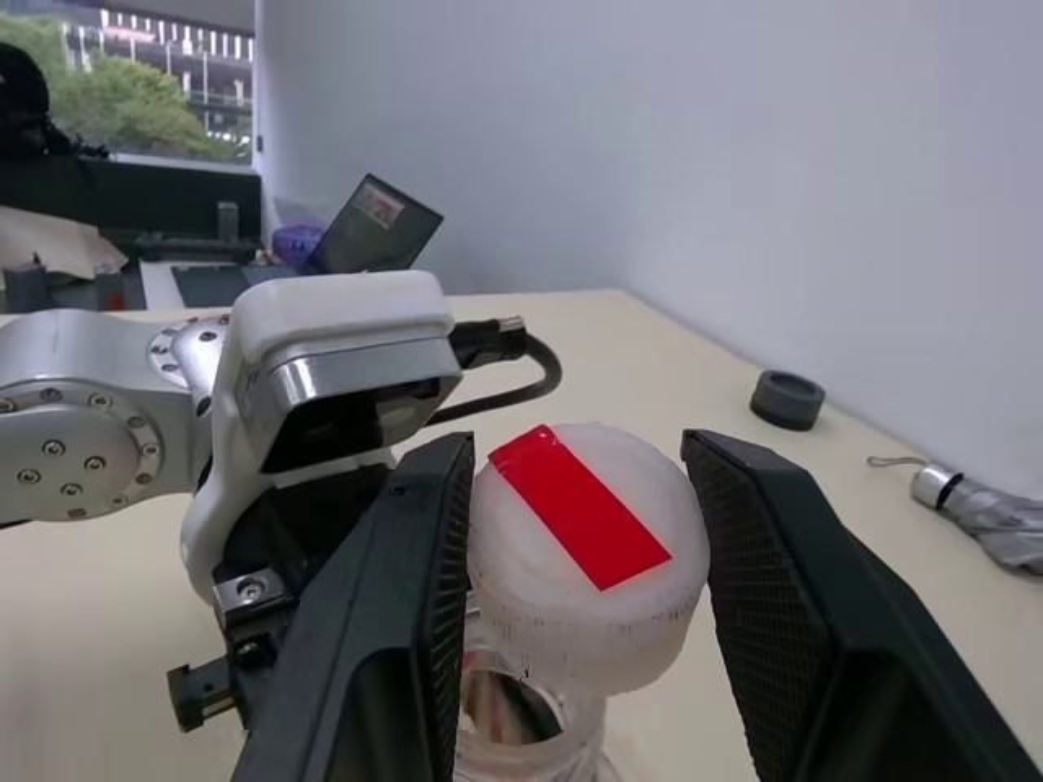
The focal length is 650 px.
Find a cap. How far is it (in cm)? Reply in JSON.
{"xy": [587, 556], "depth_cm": 8.4}
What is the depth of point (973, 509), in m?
0.500
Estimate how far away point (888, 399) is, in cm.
65.0
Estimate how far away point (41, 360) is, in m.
0.196
